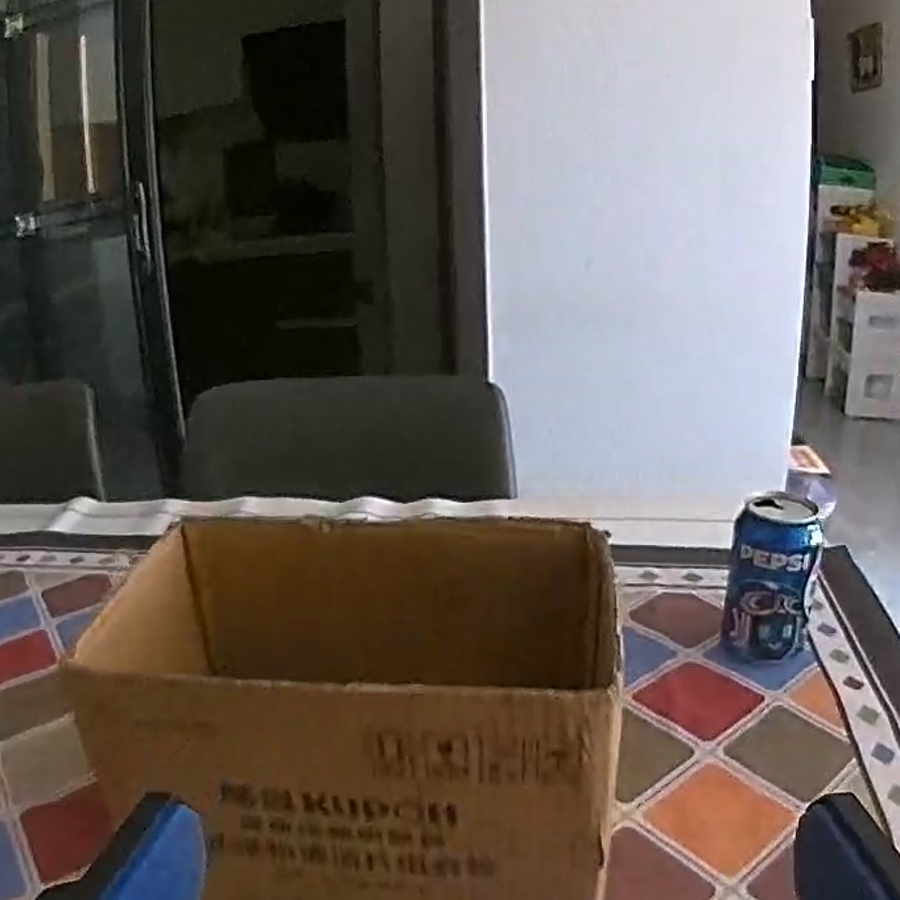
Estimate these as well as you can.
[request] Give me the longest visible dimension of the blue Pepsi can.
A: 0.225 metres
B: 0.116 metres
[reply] B
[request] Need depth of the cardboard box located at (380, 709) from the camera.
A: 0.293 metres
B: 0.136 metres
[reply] A
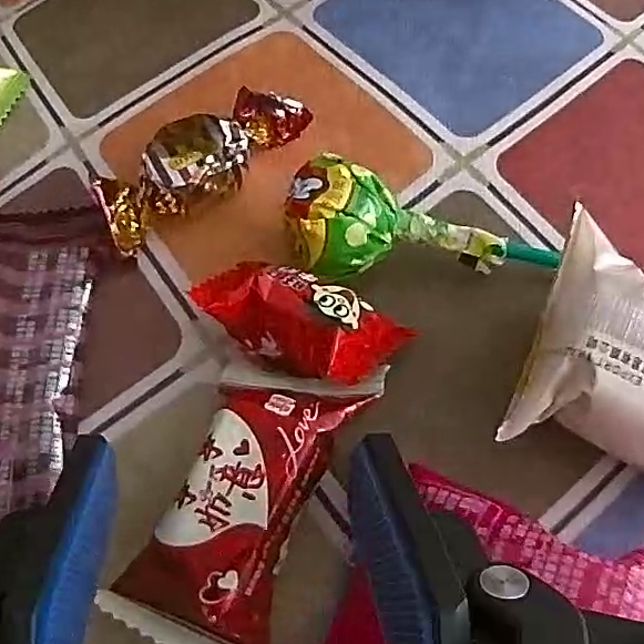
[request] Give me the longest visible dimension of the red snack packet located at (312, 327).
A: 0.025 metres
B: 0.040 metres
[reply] B
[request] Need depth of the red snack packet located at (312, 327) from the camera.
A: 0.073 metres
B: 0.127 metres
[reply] B
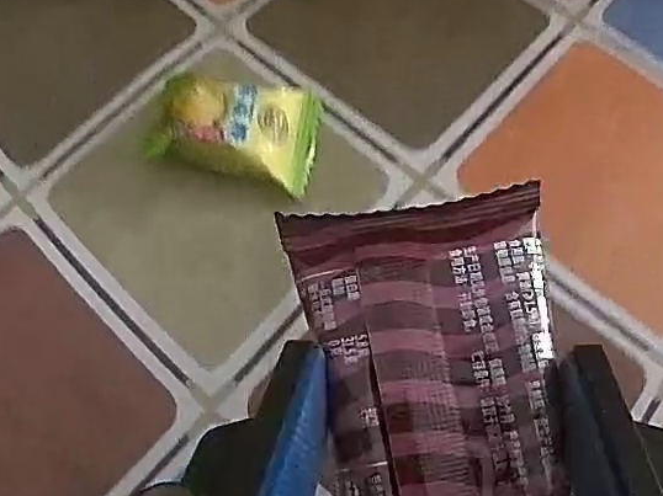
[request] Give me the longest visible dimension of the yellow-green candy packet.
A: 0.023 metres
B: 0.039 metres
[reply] B
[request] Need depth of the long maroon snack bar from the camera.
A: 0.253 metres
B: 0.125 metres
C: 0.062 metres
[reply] B
